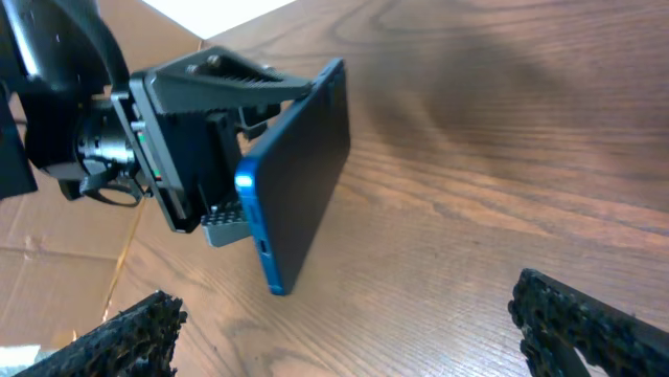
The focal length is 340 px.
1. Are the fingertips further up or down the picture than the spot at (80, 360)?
up
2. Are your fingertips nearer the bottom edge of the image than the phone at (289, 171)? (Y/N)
Y
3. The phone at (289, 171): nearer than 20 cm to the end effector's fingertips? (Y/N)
Y
